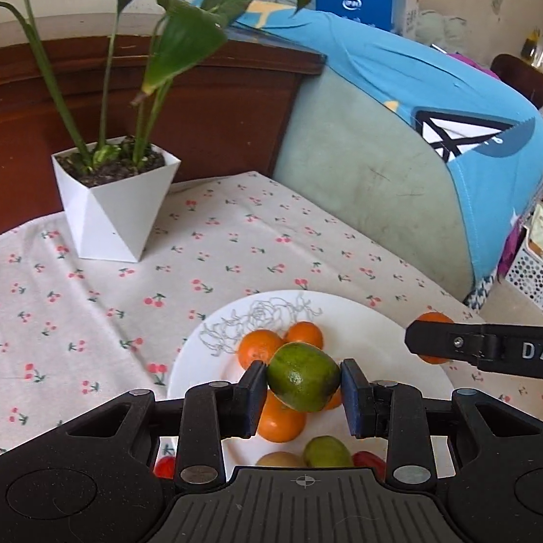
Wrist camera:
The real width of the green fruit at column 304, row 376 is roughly 2.8 cm.
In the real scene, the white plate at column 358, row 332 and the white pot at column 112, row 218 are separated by 21.1 cm, point to point.
